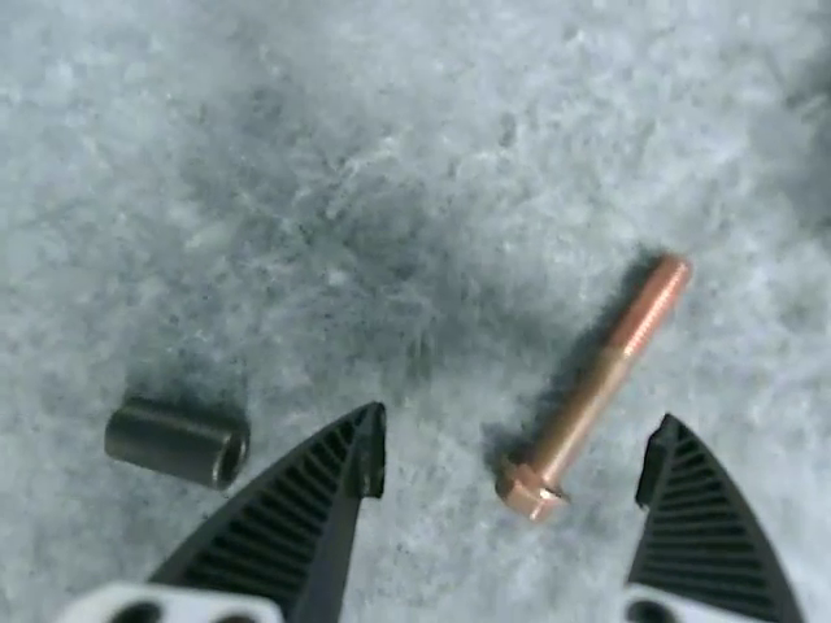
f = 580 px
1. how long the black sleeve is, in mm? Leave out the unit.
37
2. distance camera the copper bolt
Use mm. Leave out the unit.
146
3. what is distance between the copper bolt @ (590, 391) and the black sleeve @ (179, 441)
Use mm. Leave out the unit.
106
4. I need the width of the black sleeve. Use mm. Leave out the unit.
18
